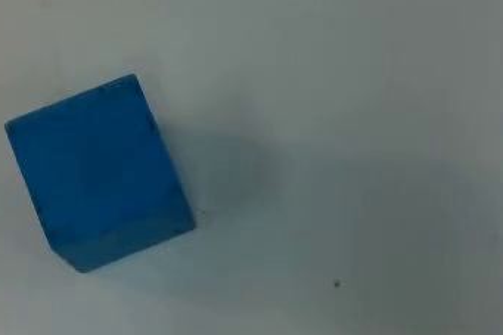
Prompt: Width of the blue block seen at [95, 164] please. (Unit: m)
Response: 0.049 meters.

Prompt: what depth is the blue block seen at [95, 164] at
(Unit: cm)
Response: 30.8 centimeters.

